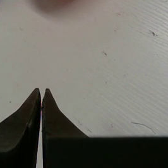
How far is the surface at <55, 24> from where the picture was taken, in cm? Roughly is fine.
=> About 36 cm.
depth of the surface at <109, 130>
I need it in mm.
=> About 302 mm.
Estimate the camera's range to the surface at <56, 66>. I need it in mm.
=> About 352 mm.
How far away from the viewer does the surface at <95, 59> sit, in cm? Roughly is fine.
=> About 32 cm.
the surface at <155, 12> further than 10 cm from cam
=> Yes.
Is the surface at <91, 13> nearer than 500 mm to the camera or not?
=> Yes.
